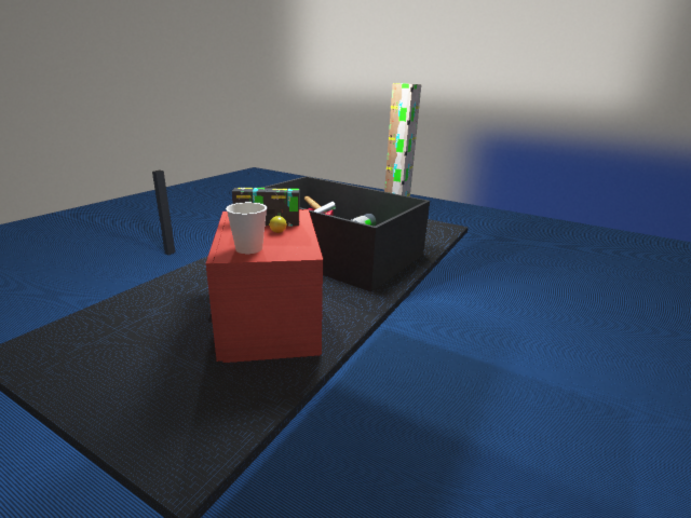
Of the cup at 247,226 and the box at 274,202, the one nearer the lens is the cup.
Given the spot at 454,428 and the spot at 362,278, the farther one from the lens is the spot at 454,428.
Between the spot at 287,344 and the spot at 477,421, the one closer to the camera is the spot at 287,344.
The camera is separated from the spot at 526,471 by 1.82 m.
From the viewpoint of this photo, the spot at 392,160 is 2.72 m away.
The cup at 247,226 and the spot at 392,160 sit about 2.00 m from each other.
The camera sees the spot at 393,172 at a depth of 2.75 m.
